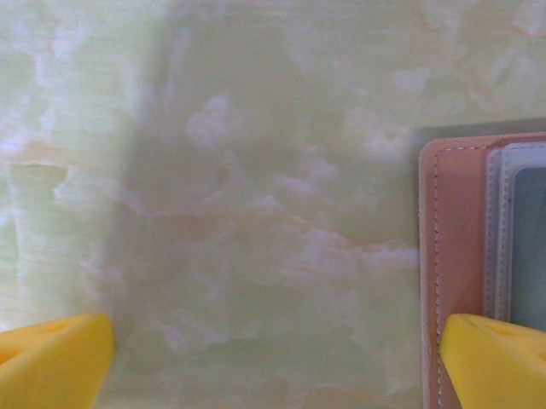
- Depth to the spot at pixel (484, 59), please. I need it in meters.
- about 0.091 meters
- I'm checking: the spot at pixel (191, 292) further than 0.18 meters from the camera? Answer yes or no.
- no
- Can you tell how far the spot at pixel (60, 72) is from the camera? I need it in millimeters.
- about 90 millimeters
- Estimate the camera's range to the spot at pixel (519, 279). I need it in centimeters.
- about 8.7 centimeters
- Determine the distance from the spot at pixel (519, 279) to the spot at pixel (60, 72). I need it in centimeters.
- about 13.4 centimeters
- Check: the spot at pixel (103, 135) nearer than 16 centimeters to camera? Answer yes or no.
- yes
